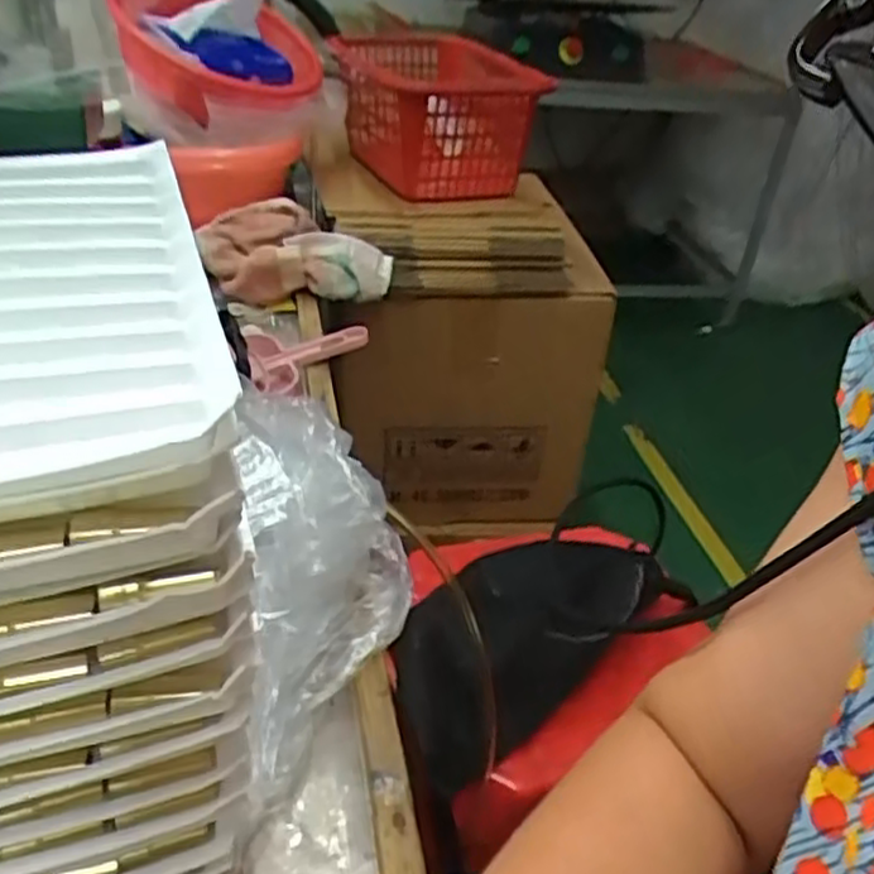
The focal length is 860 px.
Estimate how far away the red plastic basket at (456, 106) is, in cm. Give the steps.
Edge pixels: (345, 87), (556, 87)
Actual span: about 25.0 cm
Span in pixels = 556 - 345 = 211 px
Depth = focal length * actual span / span in pixels = 860 * 25.0 / 211 = 101.9 cm
